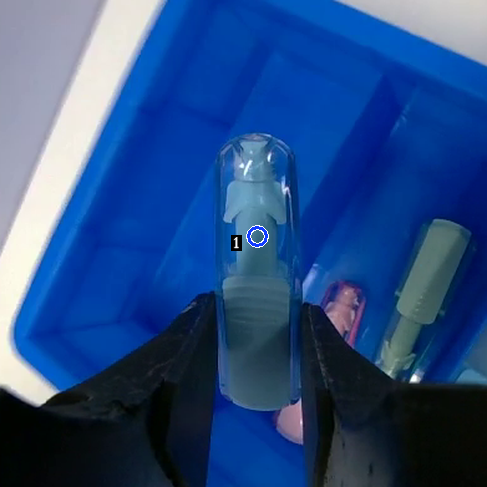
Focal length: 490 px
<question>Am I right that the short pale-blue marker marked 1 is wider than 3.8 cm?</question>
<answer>no</answer>
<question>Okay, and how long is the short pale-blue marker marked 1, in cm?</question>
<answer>8.1 cm or so.</answer>
